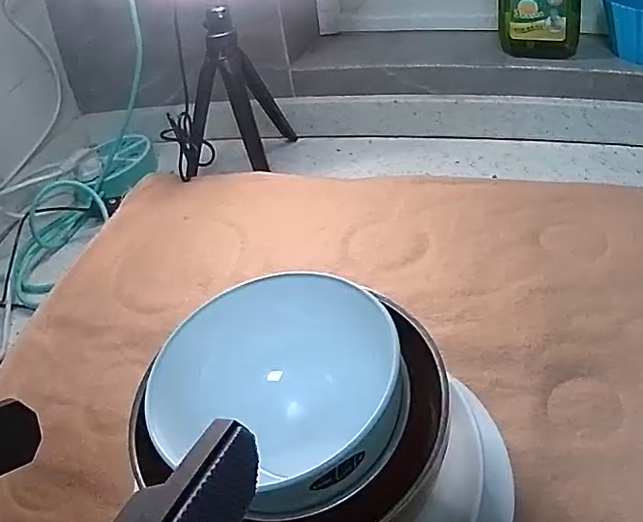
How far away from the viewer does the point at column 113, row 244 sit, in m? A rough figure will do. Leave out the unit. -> 0.55
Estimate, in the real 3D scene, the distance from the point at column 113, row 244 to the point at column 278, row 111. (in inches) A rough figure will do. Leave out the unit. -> 10
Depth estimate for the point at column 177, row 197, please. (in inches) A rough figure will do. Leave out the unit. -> 23
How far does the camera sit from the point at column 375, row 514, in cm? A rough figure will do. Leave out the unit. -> 20
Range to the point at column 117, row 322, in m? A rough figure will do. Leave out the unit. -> 0.47
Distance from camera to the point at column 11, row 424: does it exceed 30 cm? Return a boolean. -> false
